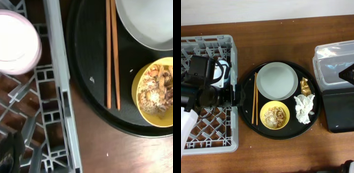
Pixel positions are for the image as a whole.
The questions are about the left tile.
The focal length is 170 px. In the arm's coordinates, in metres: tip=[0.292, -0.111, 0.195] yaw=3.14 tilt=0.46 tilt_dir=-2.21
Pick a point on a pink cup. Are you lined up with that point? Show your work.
Pink cup: at (5, 41)
Going straight down, the gripper lands at: (74, 88)
Error right in the image ≈ -0.073 m
Error up in the image ≈ 0.062 m
Image right, in the arm's axes = (cos(yaw), sin(yaw)) = (cos(3.14), sin(3.14)) = (-1.000, 0.002)
Image up, in the arm's axes = (-sin(yaw), cos(yaw)) = (-0.002, -1.000)
Move = error right × image right + error up × image up = -0.073 × (-1.000, 0.002) + 0.062 × (-0.002, -1.000) = (0.073, -0.062) m
Target = tip + move = (0.292, -0.111) + (0.073, -0.062) = (0.365, -0.173) m
Length of the move = √(0.073² + (-0.062)²) = 0.096 m
Lined up (within 0.02 m)? 0.096 ≥ 0.02, so no
